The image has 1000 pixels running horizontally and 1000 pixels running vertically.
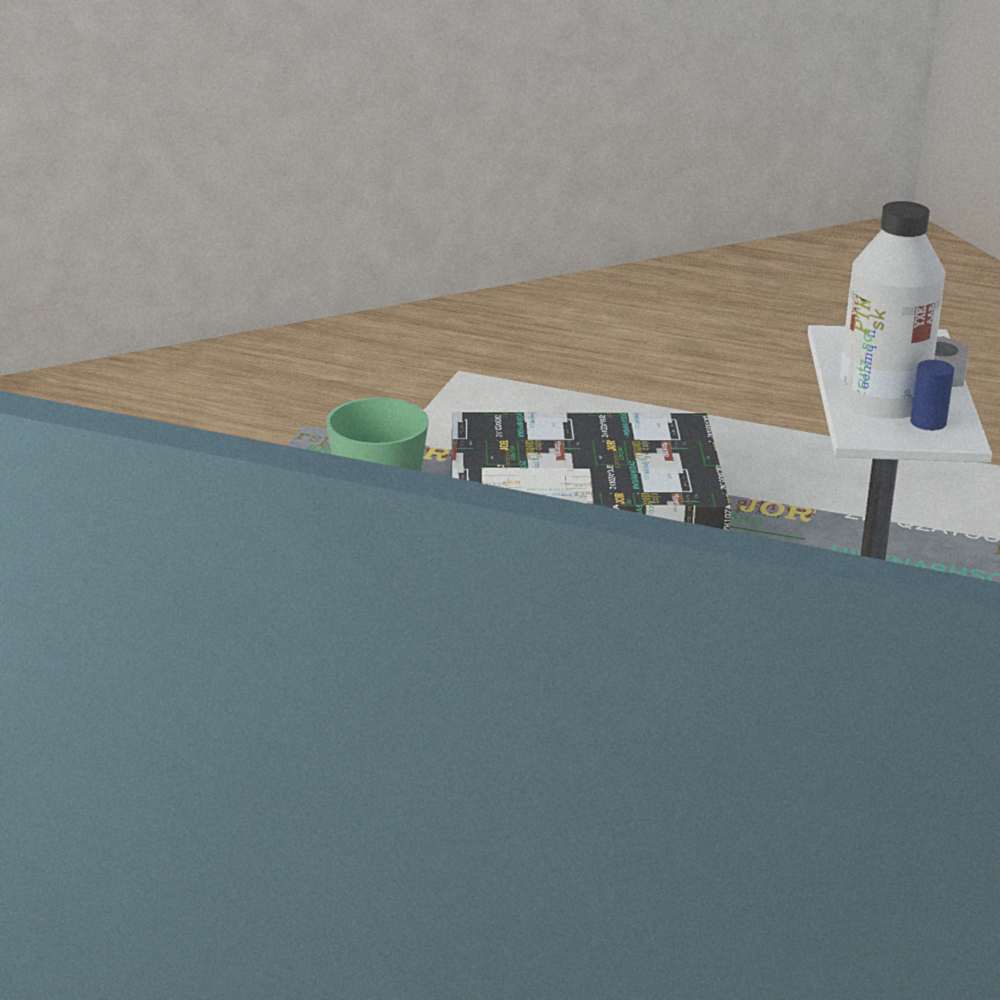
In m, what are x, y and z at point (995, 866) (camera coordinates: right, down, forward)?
(0.208, 0.154, 0.850)

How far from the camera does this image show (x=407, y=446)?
5.251ft

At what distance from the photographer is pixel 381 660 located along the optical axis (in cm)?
91.3

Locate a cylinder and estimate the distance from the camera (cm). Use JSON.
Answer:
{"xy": [932, 395], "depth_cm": 131.3}

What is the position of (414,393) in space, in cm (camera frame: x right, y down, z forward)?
(-16.5, -20.5, 389.3)

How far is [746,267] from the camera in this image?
14.652 ft

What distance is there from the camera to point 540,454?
1653 mm

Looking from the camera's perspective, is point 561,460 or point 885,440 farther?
point 561,460

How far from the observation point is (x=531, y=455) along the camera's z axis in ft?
5.42

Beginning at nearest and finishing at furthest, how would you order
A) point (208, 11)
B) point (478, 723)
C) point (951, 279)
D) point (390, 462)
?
1. point (478, 723)
2. point (390, 462)
3. point (208, 11)
4. point (951, 279)

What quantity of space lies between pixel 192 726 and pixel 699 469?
74.4 centimetres

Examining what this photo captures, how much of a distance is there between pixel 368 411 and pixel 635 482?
0.23 meters

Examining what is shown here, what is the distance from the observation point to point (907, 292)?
129.6cm

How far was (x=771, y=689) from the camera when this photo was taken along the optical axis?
0.85 metres

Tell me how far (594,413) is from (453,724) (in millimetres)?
829

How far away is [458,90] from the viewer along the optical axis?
409.3 centimetres

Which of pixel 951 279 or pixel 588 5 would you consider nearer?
pixel 588 5

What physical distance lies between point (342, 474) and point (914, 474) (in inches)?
38.50
